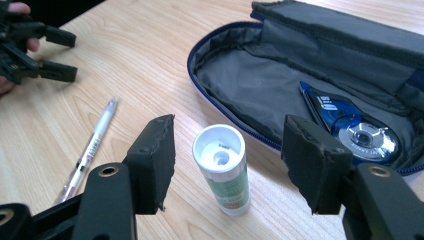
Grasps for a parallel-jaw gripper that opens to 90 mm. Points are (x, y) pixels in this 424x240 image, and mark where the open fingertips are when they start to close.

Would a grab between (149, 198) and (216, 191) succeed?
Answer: No

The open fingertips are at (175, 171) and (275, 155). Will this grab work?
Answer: Yes

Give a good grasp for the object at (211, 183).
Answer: [[186, 184], [264, 157]]

